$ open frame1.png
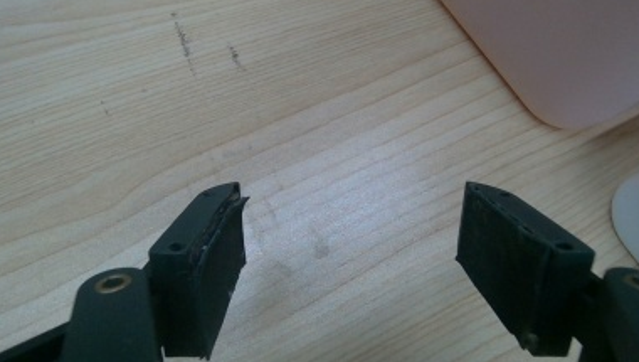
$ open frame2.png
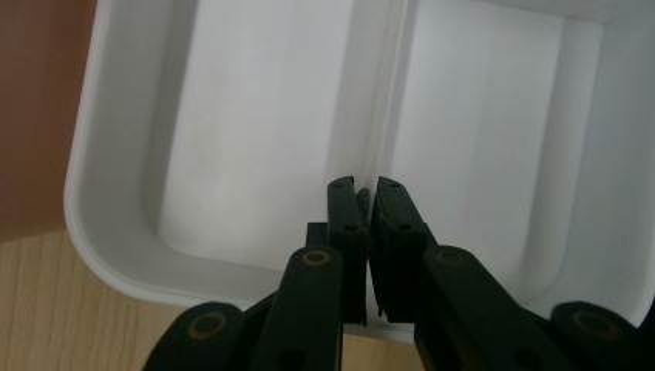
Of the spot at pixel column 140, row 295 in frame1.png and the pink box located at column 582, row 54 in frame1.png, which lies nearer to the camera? Of the pink box located at column 582, row 54 in frame1.png and the spot at pixel column 140, row 295 in frame1.png, the one nearer the lens is the spot at pixel column 140, row 295 in frame1.png.
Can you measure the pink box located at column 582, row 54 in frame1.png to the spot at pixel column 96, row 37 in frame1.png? Measured in 3D, the distance from the pink box located at column 582, row 54 in frame1.png to the spot at pixel column 96, row 37 in frame1.png is 21.2 centimeters.
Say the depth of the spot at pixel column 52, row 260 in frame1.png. Seen from the camera, the spot at pixel column 52, row 260 in frame1.png lies at a depth of 14.0 centimeters.
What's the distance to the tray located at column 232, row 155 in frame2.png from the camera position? Along the camera's viewing axis, the tray located at column 232, row 155 in frame2.png is 16.8 centimeters out.
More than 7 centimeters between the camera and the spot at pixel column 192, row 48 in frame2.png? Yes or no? yes
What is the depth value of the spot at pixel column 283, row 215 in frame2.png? The spot at pixel column 283, row 215 in frame2.png sits 16.9 centimeters from the camera.
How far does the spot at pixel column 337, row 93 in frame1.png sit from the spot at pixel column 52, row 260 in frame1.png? Between the spot at pixel column 52, row 260 in frame1.png and the spot at pixel column 337, row 93 in frame1.png, the distance is 13.7 centimeters.
